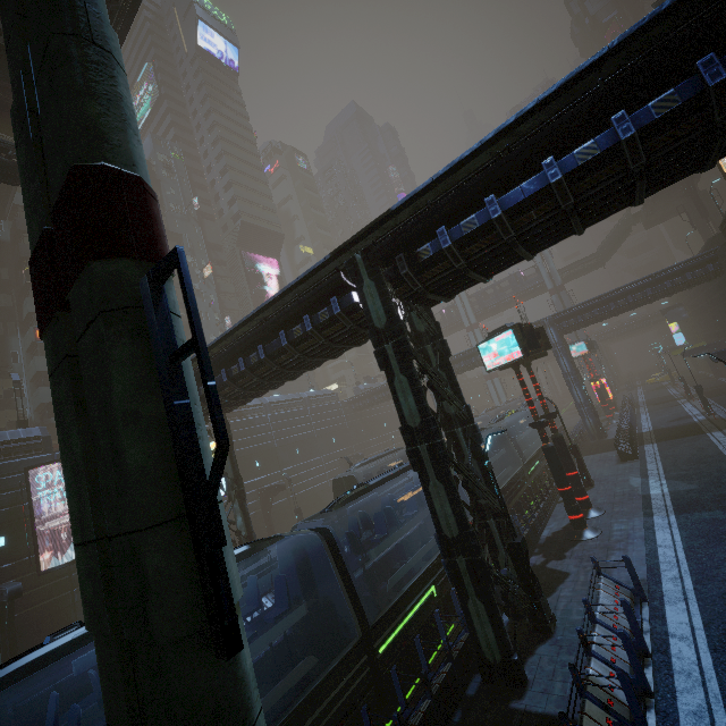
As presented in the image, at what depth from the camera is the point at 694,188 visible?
40.3 metres

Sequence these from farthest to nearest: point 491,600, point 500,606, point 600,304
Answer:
1. point 600,304
2. point 500,606
3. point 491,600

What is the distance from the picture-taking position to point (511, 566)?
36.6 feet

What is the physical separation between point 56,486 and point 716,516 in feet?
116

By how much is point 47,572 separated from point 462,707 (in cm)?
2551

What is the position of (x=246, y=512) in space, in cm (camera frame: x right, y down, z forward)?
(-617, 791, 1925)

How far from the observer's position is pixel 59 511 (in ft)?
78.7

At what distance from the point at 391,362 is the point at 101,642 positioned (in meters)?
8.09

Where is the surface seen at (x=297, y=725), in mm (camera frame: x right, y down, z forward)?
(-1300, 7223, 7234)

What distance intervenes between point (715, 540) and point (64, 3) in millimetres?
19859

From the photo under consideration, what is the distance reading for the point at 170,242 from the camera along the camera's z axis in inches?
2142

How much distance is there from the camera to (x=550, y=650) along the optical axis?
9570 mm

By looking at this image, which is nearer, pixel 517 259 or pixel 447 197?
pixel 447 197

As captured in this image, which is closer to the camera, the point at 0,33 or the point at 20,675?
the point at 20,675

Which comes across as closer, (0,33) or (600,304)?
(0,33)

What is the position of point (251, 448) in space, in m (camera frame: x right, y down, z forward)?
(-11.12, 8.52, 36.12)

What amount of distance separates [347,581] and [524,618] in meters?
5.77

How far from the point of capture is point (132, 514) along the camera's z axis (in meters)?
3.12

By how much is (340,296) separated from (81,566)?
938cm

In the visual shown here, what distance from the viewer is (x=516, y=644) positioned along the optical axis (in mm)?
9297

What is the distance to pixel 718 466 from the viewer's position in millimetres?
18172

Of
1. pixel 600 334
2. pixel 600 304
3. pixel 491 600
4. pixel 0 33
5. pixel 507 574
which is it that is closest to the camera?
pixel 491 600

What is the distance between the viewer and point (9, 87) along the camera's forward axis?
2178cm
